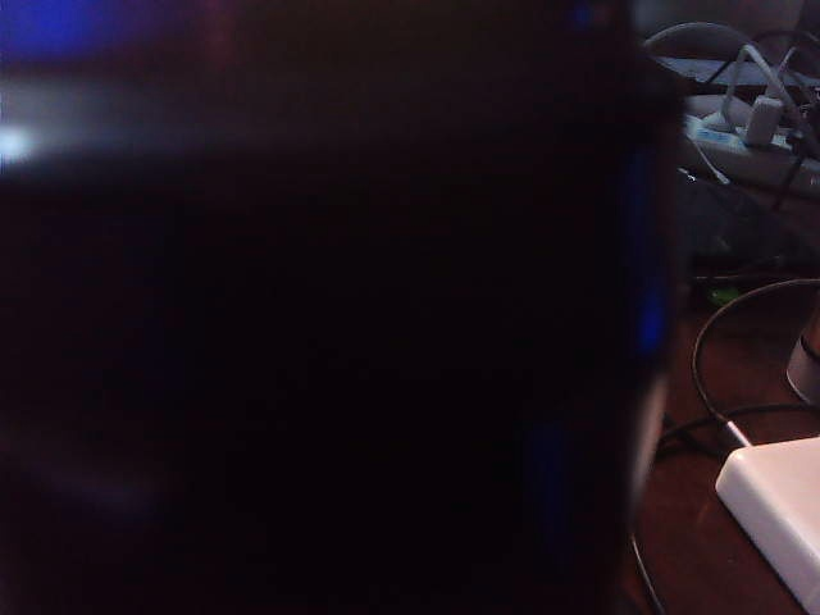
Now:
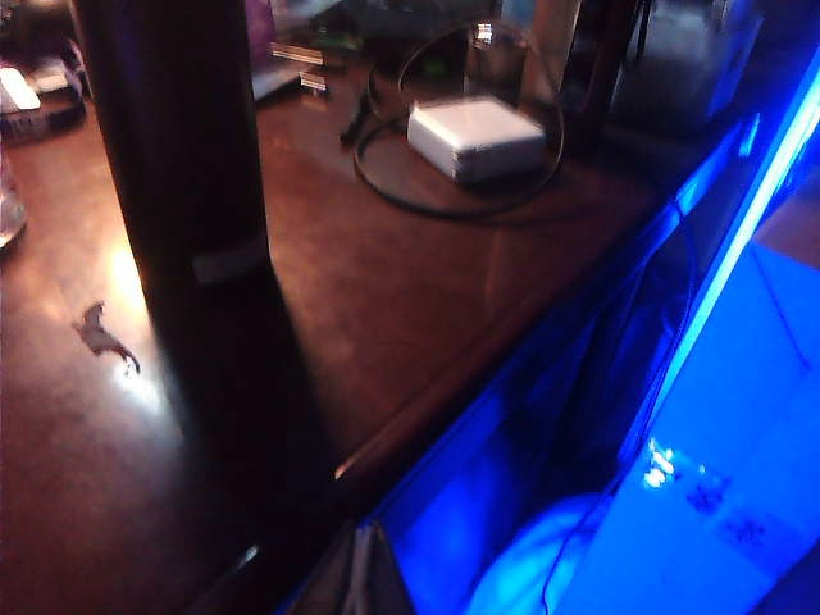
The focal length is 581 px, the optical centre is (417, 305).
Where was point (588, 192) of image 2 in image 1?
out of view
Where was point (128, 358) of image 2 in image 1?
out of view
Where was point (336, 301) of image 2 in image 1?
out of view
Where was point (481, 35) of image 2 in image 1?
out of view
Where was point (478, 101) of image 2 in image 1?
out of view
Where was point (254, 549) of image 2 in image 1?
out of view
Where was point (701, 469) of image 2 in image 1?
out of view
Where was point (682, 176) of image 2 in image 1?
out of view
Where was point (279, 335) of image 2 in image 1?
out of view
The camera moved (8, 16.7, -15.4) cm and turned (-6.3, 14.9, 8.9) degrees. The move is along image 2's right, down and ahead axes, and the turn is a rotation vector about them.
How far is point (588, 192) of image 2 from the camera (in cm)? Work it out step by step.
In image 1: out of view, so can't triangulate
Depth by eye: about 42.3 cm
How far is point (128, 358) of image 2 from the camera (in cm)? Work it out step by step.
In image 1: out of view, so can't triangulate
Depth by eye: about 25.7 cm
